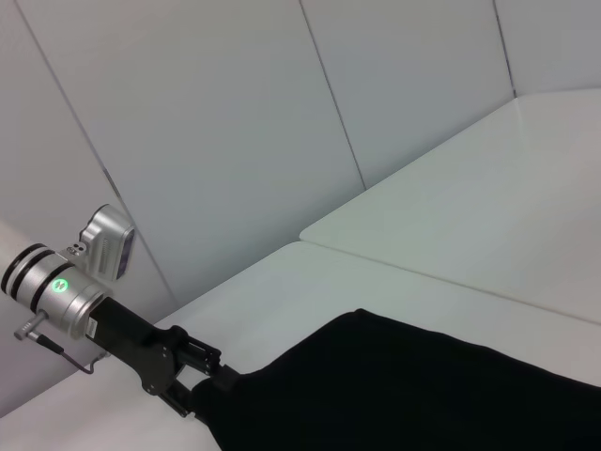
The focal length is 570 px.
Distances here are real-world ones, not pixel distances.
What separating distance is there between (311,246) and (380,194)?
163 mm

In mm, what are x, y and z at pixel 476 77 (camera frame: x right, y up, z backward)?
(319, 280, -1073)

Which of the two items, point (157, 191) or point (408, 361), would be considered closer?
point (408, 361)

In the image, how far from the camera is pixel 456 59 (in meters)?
1.04

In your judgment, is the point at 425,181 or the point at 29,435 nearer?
the point at 29,435

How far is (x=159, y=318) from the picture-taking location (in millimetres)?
883

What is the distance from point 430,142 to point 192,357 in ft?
2.22

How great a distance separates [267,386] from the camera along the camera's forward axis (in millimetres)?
569

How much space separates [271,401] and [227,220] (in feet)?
1.35

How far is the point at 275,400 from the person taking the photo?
543 mm

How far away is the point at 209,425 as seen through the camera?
543 millimetres

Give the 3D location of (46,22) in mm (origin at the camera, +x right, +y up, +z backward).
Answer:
(-326, 257, -721)

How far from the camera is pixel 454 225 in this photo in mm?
740

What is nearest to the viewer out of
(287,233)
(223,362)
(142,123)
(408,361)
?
(408,361)

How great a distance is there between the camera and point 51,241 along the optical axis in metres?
0.78

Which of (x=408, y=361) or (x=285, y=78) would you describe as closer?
(x=408, y=361)

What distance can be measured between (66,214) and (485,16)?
797mm

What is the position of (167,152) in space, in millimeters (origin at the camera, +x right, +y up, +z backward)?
(-202, 109, -834)

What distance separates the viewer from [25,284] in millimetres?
524

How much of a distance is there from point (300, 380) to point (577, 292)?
0.891 ft

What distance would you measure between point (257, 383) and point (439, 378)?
0.19 m

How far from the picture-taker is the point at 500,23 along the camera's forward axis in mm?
1061

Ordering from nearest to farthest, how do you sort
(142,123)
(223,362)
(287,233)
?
1. (223,362)
2. (142,123)
3. (287,233)
